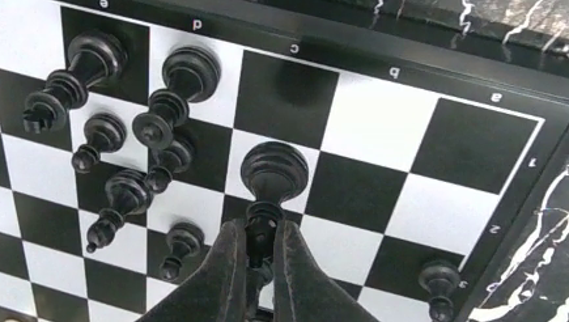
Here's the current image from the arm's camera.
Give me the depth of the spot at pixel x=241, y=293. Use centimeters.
9.6 cm
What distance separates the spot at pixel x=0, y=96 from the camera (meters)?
0.213 m
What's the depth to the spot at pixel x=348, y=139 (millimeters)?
193 mm
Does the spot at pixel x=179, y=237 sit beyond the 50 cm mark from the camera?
no
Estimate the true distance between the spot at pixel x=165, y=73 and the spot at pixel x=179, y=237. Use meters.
0.078 m
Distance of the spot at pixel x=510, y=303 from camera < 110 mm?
no
